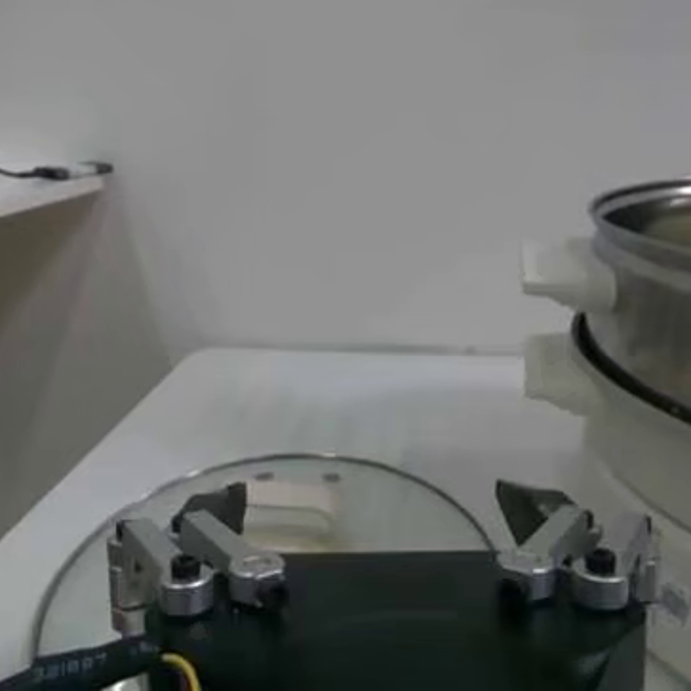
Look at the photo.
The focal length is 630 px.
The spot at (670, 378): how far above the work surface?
6.6 inches.

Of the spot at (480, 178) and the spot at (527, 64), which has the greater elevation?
The spot at (527, 64).

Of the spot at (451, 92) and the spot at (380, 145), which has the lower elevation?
The spot at (380, 145).

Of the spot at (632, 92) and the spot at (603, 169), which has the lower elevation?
The spot at (603, 169).

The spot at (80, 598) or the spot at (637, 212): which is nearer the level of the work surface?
The spot at (80, 598).

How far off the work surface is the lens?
11.6 inches.

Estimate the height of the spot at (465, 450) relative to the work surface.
0.0 inches.

